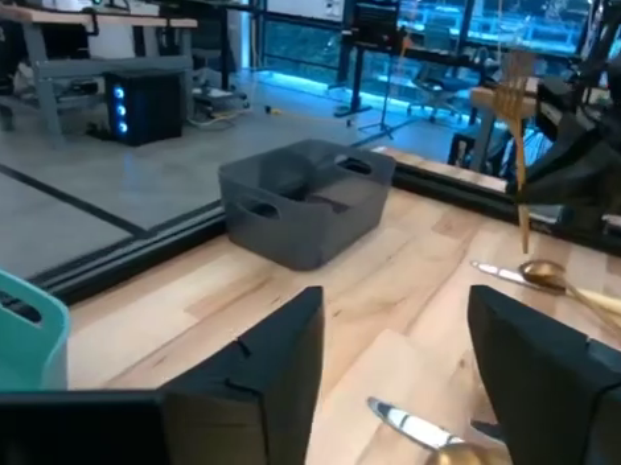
* **fingertips → the teal bin at <0, 321>:** 295mm.
* **gripper advance to level with the silver knife blade at <416, 429>:** 132mm.
* **fingertip aim correction toward the silver knife blade at <416, 429>:** Right by 30mm / down by 172mm.
